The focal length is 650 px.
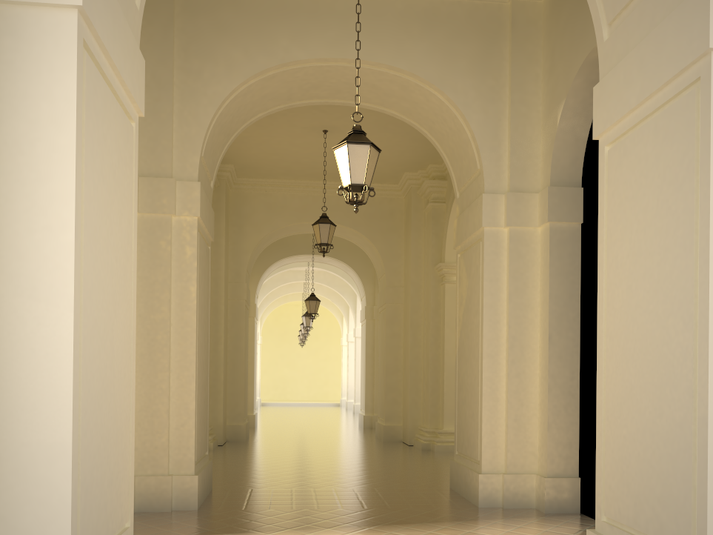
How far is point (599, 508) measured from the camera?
16.1 feet

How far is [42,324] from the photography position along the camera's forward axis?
343cm

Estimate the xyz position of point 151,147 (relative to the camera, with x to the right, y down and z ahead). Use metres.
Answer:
(-2.46, -1.41, 8.13)

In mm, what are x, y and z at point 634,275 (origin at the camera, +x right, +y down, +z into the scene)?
(1995, 60, 4712)

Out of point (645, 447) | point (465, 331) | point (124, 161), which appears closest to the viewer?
point (645, 447)

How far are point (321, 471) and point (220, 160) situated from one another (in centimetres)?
531

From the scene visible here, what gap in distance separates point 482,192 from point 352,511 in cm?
439

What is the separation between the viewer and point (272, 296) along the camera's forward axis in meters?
33.9

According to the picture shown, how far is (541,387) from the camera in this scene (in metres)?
8.03

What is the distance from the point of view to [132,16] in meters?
4.98

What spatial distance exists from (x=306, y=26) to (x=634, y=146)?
5072 mm

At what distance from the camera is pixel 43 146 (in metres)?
3.59

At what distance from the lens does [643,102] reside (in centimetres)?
479

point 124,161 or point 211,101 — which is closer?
point 124,161

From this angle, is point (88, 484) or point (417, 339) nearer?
point (88, 484)

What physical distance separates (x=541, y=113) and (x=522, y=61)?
2.29 feet

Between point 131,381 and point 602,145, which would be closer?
point 131,381

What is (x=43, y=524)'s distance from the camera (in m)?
3.25

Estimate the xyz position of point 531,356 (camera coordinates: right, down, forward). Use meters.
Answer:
(2.23, 1.12, 8.18)

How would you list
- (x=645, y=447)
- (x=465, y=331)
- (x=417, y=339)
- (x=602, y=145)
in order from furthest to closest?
1. (x=417, y=339)
2. (x=465, y=331)
3. (x=602, y=145)
4. (x=645, y=447)

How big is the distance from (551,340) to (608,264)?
3.01 meters

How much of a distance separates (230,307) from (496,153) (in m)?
9.52

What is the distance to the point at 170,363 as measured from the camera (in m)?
7.82
